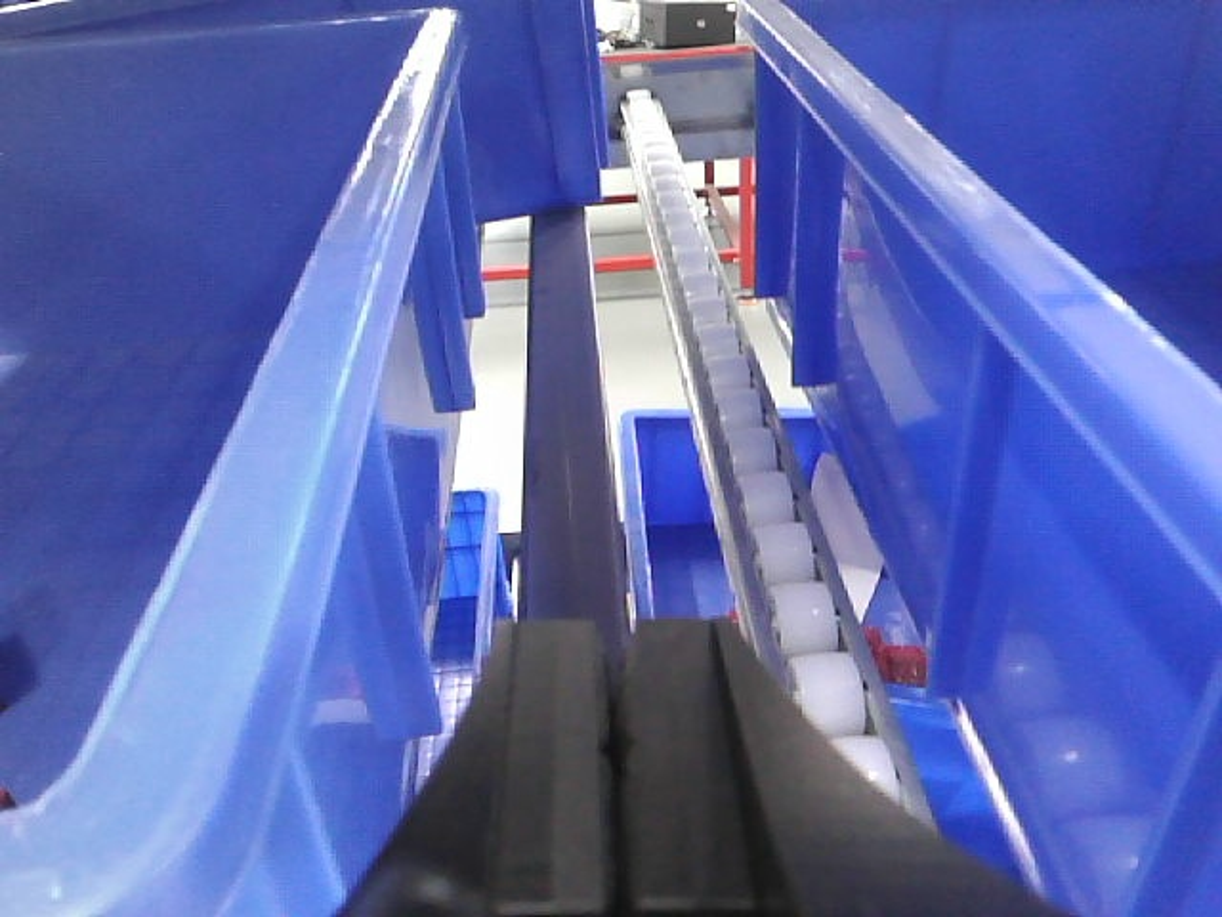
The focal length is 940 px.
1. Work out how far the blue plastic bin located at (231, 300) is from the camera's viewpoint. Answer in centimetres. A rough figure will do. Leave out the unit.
54
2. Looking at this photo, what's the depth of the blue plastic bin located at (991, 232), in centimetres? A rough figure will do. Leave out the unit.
22
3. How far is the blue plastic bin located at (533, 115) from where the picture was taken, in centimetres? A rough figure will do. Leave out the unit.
60
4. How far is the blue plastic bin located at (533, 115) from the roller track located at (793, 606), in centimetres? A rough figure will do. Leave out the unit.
37
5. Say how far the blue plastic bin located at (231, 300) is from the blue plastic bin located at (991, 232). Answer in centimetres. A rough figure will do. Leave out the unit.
44
